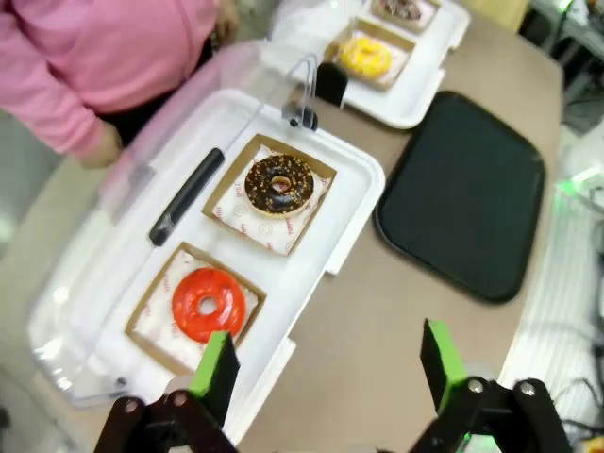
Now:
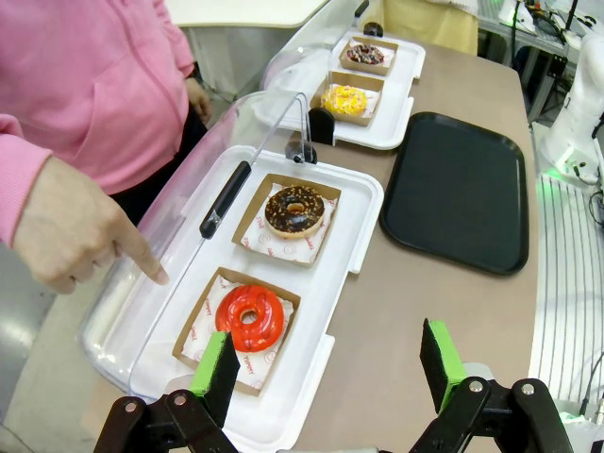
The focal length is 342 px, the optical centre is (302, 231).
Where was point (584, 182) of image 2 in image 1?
[595, 207]
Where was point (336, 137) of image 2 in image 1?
[345, 101]
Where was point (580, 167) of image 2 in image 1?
[596, 190]
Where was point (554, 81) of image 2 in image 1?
[589, 81]
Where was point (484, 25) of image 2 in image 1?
[534, 1]
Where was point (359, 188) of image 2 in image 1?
[358, 170]
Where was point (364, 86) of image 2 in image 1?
[392, 42]
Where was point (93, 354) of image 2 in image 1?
[36, 354]
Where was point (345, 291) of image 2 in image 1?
[318, 292]
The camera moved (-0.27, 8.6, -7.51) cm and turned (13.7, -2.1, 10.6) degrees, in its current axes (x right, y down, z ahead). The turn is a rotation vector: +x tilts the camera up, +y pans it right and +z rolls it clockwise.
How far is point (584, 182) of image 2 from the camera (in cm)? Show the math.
Same point in image 1: (595, 207)
Lens distortion: too large to triangulate
Depth by eye ≈ 72.5 cm
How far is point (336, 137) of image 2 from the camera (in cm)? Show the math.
Same point in image 1: (345, 101)
Lens distortion: too large to triangulate
Depth by eye ≈ 62.9 cm
